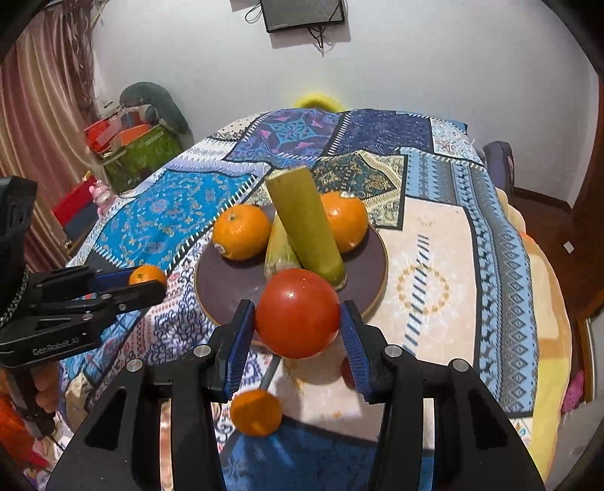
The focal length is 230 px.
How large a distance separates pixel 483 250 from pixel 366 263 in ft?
0.480

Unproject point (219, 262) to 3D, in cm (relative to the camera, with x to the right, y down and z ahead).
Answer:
(-8.3, 1.3, 24.8)

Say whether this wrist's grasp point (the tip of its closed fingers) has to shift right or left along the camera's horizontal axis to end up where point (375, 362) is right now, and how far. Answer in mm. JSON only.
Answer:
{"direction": "right", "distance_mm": 27}

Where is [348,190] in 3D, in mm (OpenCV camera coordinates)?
(79, -88, 329)

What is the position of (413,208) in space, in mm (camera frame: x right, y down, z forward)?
(157, -56, 276)

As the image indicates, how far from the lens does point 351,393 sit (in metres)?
0.150

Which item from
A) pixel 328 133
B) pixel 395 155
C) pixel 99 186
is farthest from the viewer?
pixel 99 186

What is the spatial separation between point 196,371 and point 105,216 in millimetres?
452

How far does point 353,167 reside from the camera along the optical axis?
1.159 ft

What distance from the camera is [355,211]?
0.213m

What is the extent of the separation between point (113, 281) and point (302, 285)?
0.513 feet

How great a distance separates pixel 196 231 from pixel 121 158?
134.4cm

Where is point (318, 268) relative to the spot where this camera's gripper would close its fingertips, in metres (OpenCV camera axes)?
(0.018, -0.022, 0.063)

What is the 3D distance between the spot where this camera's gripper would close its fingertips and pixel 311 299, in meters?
0.025

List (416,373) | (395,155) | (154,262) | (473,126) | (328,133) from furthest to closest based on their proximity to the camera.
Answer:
(473,126), (328,133), (395,155), (154,262), (416,373)

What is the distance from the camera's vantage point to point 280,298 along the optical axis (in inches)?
4.30

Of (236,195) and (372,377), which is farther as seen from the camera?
(236,195)

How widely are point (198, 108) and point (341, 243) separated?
5.022ft

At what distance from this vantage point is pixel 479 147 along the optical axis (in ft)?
1.469

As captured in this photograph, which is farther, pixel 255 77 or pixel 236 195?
pixel 255 77

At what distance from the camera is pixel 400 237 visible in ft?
0.803

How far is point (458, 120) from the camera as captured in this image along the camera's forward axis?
0.902m

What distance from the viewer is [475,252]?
0.666 ft

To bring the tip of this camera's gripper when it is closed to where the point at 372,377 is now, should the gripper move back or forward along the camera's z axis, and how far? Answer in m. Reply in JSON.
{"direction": "back", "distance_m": 0.063}

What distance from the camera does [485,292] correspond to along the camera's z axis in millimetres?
173

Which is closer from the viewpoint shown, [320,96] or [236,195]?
[236,195]

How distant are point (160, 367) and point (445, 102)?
142.6 cm
